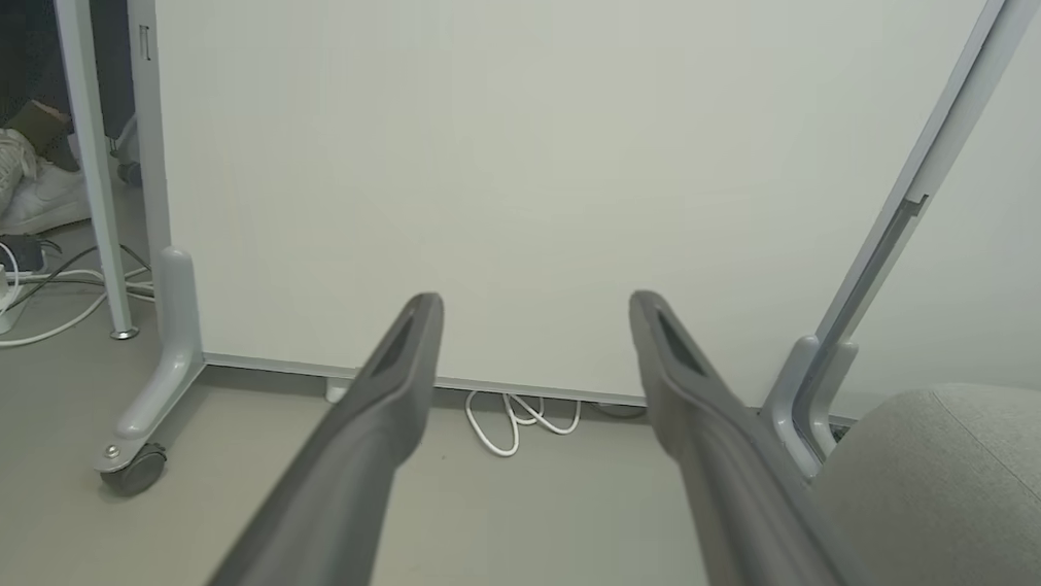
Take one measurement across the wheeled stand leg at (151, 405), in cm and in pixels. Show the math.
True size ≈ 28.2 cm
Edges: (123, 495), (193, 274)
Size in the image = √((193 − 123)² + (495 − 274)²) = 232 px
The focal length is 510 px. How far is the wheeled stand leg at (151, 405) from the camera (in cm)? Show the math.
Depth = focal length × true size / size in the image = 510 × 28.2 / 232 = 62.0 cm
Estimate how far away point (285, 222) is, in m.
0.654
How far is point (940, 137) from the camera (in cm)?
71.2
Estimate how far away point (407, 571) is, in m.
0.596
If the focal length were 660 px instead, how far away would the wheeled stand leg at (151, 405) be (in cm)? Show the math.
Depth = focal length × true size / size in the image = 660 × 28.2 / 232 = 80.2 cm
